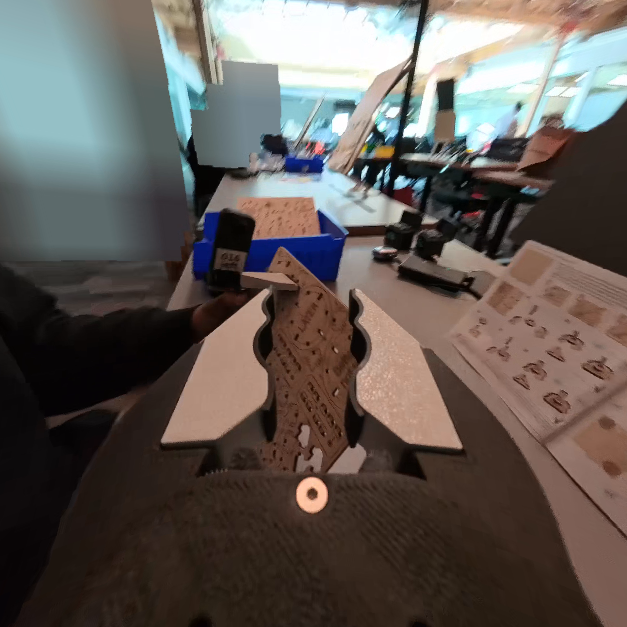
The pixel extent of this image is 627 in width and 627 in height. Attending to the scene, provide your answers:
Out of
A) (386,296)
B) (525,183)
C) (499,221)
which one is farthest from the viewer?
(499,221)

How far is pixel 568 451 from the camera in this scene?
0.25m

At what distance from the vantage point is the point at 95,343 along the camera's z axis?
312 mm

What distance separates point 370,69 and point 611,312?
21.804 ft

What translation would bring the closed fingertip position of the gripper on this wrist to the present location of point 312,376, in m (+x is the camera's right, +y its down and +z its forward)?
(-0.001, 0.060, 0.037)

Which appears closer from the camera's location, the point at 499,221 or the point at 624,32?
the point at 499,221

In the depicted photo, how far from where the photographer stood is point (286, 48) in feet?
15.91

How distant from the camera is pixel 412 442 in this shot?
0.06 metres

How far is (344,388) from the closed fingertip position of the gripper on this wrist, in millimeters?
66

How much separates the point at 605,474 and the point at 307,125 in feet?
8.30

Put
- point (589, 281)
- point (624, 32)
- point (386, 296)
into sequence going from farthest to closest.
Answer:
point (624, 32), point (386, 296), point (589, 281)

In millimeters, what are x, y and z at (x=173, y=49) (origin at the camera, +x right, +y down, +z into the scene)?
(-2521, -4763, 4740)

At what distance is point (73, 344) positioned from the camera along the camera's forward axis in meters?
0.31

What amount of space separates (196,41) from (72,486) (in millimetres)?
7040

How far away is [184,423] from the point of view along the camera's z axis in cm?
6.7

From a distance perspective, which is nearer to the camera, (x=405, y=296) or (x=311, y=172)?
(x=405, y=296)

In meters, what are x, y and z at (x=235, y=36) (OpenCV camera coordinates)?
(-1.404, -4.989, 4.742)

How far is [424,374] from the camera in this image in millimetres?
81

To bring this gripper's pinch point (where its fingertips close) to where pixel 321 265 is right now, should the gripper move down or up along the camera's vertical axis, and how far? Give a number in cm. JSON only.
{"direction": "up", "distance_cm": 8.2}

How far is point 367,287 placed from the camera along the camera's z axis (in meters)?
0.54

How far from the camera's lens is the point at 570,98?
15.379 feet

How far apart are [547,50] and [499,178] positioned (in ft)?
17.71

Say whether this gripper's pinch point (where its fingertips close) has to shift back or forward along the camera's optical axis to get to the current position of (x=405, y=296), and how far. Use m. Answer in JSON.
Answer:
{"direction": "forward", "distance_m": 0.365}

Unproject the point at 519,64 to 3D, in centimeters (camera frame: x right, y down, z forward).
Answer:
(369.7, -447.9, 473.1)

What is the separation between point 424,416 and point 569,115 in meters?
7.35

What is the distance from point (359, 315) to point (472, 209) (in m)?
3.18

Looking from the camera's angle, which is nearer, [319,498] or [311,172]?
[319,498]
